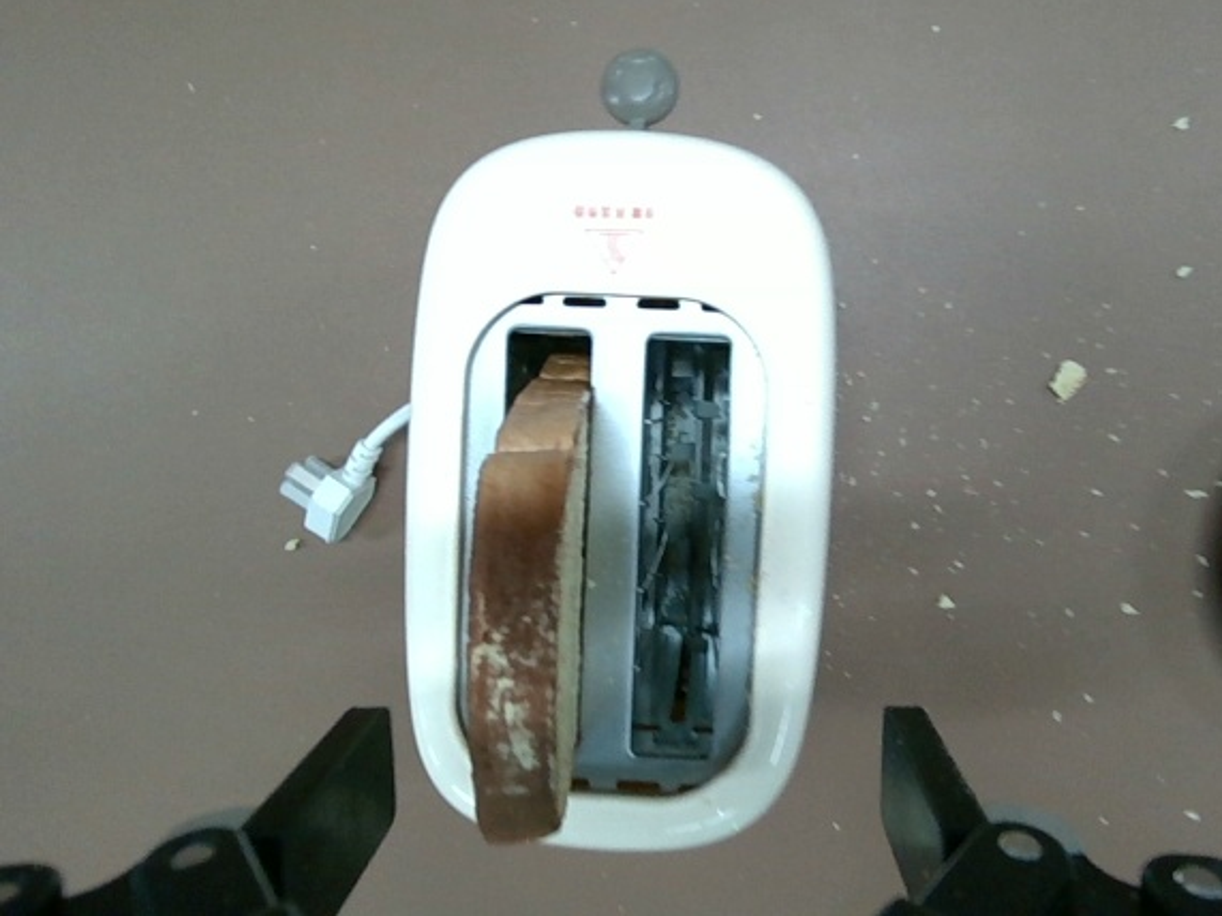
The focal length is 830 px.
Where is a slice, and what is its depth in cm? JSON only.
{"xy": [525, 583], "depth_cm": 17.3}
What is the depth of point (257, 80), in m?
0.401
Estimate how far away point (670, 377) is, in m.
0.258
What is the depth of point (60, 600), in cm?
42.0
